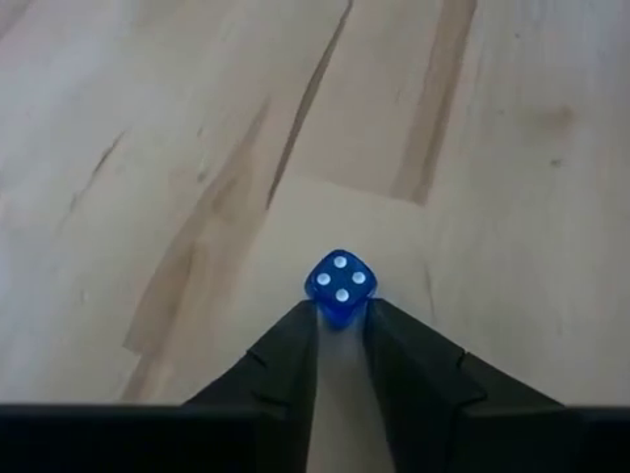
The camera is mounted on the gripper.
Estimate how far from the lens the small blue die at (340,285) is. Roughly is fine.
Answer:
0.10 m
From where the camera stands, is the surface at (80,224) or the surface at (322,434) closer?
Answer:
the surface at (322,434)
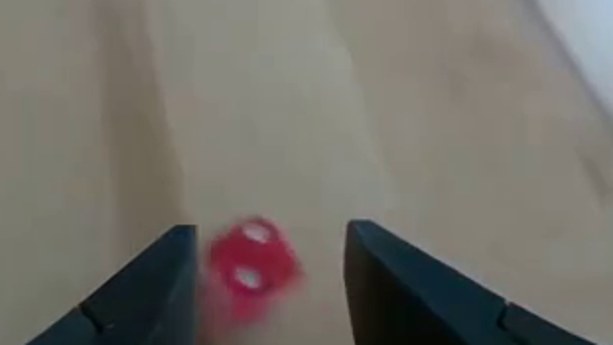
Estimate how far from the lens the surface at (610,310) is. Roughly is fine.
Answer:
0.13 m
From where the camera stands, is the surface at (77,30) or the small red die at (251,269) closer?
Answer:
the small red die at (251,269)
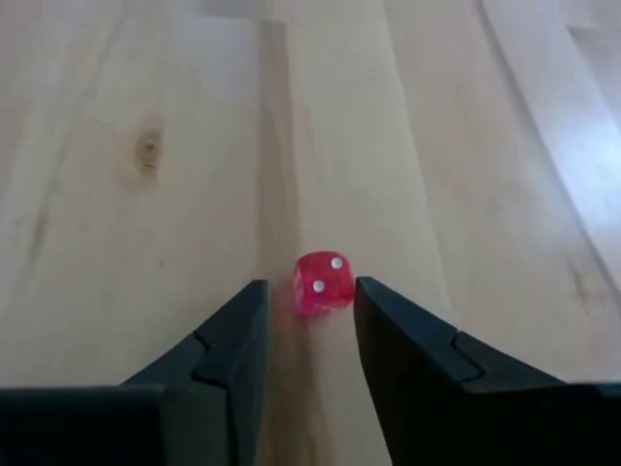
Estimate how far from the lens the surface at (303,218) is. Roughly is fine.
Answer:
0.13 m
From where the camera stands, is the surface at (443,332) or the tiny translucent red die at (324,285) closer?
Answer:
the surface at (443,332)
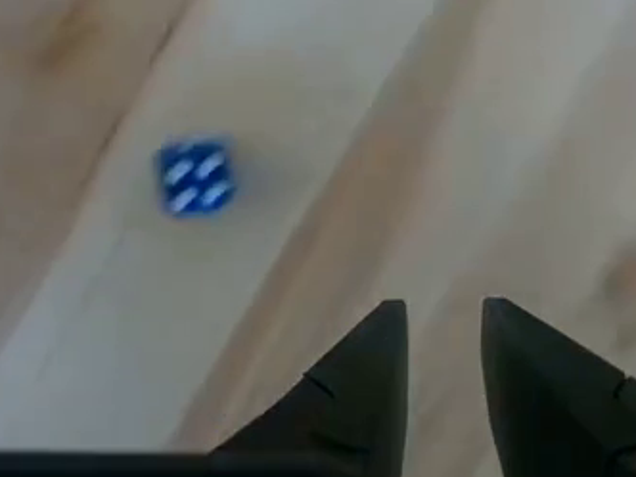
Estimate how far from the lens the surface at (370,102) is. Roughly is fine.
Answer:
0.15 m
From where the camera stands, is the surface at (380,313) or the small blue die at (196,179) closer?
Answer:
the surface at (380,313)
